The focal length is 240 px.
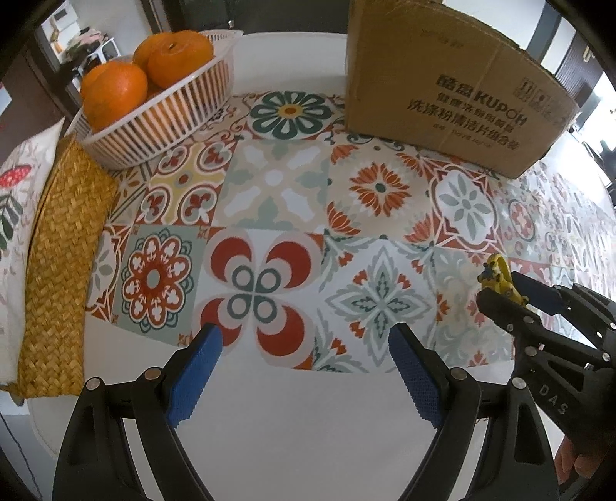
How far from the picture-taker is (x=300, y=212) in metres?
0.18

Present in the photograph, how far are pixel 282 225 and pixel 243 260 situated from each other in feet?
0.13

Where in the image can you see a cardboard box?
(442,84)

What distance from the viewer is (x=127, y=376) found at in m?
0.14

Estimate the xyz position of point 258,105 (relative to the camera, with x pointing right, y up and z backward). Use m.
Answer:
(-0.055, 0.183, -0.229)

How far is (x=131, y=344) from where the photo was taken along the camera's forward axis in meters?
0.15

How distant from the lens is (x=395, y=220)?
179 mm

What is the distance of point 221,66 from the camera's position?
175 mm

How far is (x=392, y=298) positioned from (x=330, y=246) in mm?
60

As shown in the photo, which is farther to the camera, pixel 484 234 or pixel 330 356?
pixel 484 234

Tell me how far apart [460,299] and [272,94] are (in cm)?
29.8

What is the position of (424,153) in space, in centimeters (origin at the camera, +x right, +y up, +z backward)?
(12.4, 11.3, -20.5)

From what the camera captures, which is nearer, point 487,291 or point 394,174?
point 487,291

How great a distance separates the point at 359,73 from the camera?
5.43 inches

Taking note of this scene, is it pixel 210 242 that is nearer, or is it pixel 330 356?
pixel 330 356

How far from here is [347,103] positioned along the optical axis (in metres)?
0.18

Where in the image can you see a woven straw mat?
(62, 262)

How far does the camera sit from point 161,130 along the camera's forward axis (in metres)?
0.18

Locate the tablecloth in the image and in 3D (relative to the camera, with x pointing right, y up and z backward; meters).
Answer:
[277, 192], at (-0.023, 0.058, -0.190)

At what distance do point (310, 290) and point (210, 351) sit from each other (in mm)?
86

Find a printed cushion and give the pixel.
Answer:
(15, 200)
